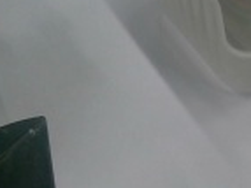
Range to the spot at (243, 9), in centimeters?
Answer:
around 25 centimeters
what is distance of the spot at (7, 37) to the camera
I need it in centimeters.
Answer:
around 34 centimeters
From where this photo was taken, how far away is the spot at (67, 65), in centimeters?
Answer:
around 31 centimeters
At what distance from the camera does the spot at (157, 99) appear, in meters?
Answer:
around 0.27 meters
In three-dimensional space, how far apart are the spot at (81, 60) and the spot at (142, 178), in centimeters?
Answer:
around 11 centimeters
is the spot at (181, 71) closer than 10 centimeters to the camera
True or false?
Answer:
false
